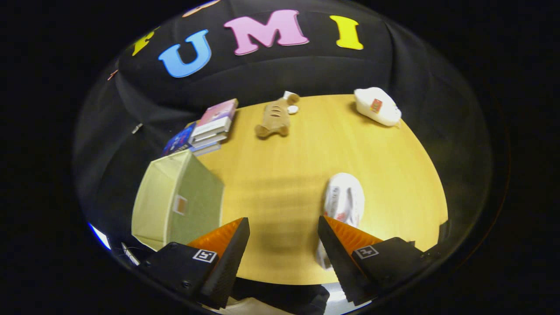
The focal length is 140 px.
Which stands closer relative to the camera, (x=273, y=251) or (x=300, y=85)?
(x=273, y=251)

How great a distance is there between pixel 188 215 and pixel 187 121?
903mm

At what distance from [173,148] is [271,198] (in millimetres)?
544

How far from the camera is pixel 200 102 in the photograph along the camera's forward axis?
0.699 meters

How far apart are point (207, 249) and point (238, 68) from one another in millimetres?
796

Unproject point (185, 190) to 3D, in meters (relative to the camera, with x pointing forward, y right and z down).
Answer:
(0.238, -0.201, 0.065)

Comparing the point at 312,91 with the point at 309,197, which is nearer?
the point at 309,197

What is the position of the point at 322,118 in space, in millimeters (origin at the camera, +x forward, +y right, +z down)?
(495, 142, -190)

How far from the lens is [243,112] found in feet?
2.248

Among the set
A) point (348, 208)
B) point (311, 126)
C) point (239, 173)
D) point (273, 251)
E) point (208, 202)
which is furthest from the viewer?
point (311, 126)

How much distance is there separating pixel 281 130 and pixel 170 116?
0.914 m

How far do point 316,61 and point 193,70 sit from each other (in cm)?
65.4

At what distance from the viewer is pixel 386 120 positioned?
372 mm

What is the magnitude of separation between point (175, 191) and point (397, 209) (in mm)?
474

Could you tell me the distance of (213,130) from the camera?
1.466 feet

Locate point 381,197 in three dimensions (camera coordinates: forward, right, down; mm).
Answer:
(273, 229, 91)

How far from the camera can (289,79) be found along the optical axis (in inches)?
24.29

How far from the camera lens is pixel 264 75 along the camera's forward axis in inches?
23.28

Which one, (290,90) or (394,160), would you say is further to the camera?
(290,90)

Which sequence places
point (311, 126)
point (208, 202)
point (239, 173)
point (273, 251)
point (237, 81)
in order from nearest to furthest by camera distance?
1. point (273, 251)
2. point (208, 202)
3. point (239, 173)
4. point (311, 126)
5. point (237, 81)

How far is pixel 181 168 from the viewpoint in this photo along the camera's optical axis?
9.45 inches

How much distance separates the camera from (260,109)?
2.104 ft

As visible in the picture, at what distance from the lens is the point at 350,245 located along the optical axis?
0.079 metres
